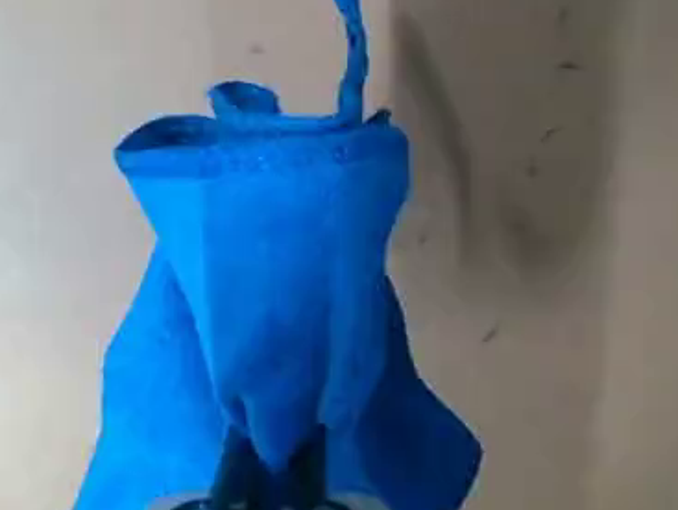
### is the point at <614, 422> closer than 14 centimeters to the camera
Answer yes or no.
no

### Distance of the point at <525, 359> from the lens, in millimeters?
318 millimeters

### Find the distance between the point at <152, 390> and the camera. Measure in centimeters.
15.6 centimeters

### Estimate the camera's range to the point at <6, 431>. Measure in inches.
12.4 inches

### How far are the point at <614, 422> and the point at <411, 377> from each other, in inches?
7.9 inches

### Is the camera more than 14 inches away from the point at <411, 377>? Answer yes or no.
no

